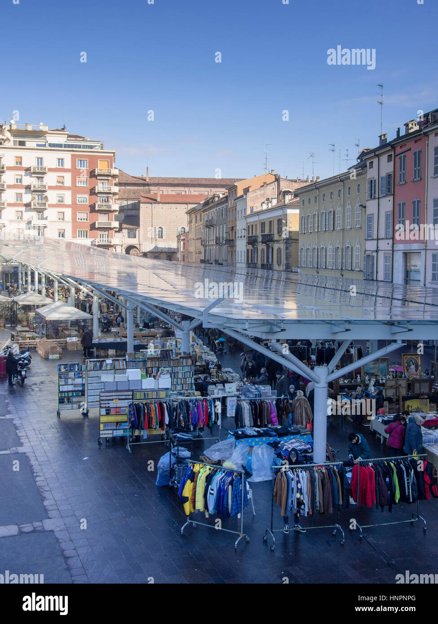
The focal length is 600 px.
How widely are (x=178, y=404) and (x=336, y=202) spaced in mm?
26017

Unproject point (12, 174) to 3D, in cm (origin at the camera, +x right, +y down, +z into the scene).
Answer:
(-2115, -1412, 6116)

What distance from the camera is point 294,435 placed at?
1134 cm

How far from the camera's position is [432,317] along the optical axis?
1074 centimetres

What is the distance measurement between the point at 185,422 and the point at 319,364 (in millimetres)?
9035

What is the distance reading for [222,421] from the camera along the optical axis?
1475 cm

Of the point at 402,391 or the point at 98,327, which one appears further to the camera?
the point at 98,327

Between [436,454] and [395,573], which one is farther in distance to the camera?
[436,454]

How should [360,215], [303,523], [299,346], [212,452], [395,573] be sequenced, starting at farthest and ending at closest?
1. [360,215]
2. [299,346]
3. [212,452]
4. [303,523]
5. [395,573]

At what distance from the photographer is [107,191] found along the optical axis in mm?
61719

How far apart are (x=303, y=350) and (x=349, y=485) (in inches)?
484

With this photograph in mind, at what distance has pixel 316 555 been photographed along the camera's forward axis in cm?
809

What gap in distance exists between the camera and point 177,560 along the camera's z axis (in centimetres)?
788

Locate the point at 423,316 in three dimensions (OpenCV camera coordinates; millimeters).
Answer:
(3710, 85, 10797)

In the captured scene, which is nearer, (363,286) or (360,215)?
(363,286)

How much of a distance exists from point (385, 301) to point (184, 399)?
18.6 ft

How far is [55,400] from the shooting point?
55.2 feet

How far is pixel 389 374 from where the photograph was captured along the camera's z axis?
54.3 ft

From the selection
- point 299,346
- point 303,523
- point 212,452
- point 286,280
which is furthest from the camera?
point 286,280

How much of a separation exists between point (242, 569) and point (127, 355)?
10.4 m

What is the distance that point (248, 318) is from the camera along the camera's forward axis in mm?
9492

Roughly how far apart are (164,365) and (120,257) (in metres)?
25.9

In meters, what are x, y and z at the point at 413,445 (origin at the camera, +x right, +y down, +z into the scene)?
(3.49, 2.39, 10.70)
